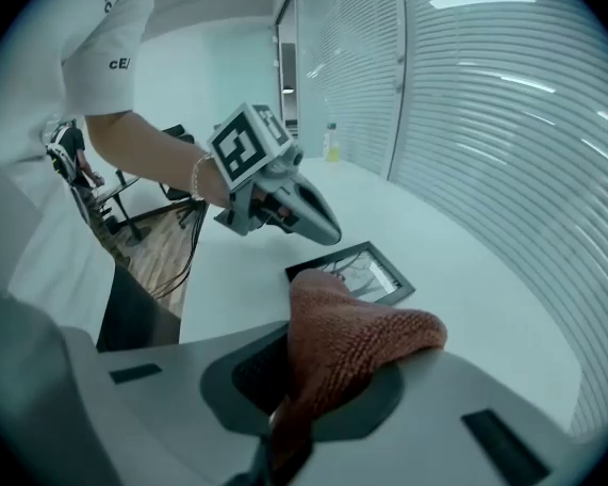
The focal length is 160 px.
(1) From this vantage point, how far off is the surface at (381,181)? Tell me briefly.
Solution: Maybe 54.5cm.
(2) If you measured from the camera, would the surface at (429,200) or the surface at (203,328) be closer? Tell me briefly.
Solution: Going with the surface at (203,328).
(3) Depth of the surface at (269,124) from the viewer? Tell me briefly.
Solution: Depth: 14.6cm.
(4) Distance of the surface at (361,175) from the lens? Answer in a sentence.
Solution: The surface at (361,175) sits about 59.4cm away.
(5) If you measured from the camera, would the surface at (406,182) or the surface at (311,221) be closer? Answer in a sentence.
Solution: The closer one is the surface at (311,221).
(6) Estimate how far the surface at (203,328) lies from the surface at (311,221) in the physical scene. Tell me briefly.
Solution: About 19.2cm apart.
